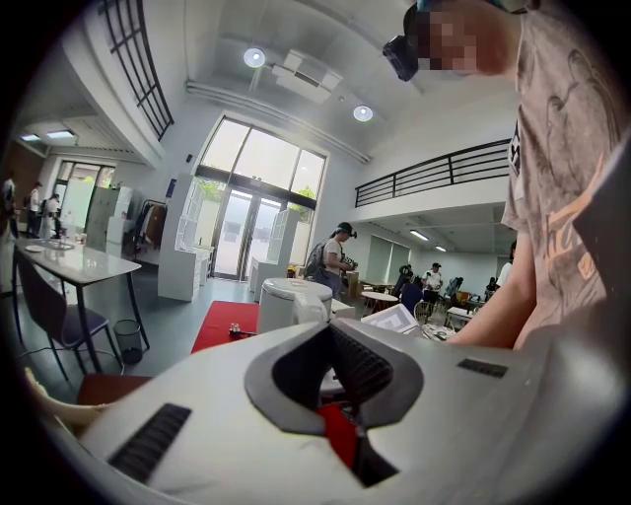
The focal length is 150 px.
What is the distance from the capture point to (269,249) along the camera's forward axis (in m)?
3.42

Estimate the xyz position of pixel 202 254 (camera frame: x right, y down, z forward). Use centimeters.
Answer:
(-208.8, 9.1, 224.3)

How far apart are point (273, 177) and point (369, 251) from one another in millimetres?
4139

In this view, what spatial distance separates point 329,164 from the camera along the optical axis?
4.41 meters

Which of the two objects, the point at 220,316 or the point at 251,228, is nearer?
the point at 220,316

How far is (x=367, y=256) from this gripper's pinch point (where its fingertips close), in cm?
559.4

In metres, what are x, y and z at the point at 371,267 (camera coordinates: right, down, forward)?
(2.051, 0.715, 5.704)

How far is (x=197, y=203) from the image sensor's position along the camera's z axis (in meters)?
2.32

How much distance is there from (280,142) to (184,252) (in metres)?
4.05

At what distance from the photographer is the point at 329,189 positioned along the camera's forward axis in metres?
4.47

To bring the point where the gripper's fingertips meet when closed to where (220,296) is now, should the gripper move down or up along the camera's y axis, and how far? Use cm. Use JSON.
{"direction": "down", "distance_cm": 76.8}

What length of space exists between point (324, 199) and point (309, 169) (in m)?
1.14

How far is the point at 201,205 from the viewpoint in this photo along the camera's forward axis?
2561mm

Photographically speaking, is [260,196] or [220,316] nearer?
[220,316]

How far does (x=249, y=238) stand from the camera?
3.70 meters

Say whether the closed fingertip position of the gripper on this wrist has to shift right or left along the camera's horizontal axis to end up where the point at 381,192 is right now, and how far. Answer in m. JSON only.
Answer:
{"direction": "right", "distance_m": 1.834}

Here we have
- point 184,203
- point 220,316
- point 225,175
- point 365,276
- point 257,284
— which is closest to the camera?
point 220,316

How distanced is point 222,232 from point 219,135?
9.036ft

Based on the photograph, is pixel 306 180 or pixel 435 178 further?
pixel 306 180

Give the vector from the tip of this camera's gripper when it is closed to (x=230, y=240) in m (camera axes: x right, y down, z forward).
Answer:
(-2.309, -0.304, 3.360)

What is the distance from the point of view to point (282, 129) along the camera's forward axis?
139.07 inches

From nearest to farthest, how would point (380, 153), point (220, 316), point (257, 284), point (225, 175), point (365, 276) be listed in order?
point (220, 316) → point (257, 284) → point (225, 175) → point (380, 153) → point (365, 276)

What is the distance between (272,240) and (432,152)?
445.5 cm

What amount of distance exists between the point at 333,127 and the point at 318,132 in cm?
66.4

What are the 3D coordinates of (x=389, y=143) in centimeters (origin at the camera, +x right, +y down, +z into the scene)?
(223.5, -339.8, 387.0)

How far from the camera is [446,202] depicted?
7.757ft

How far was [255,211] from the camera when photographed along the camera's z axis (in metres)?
3.76
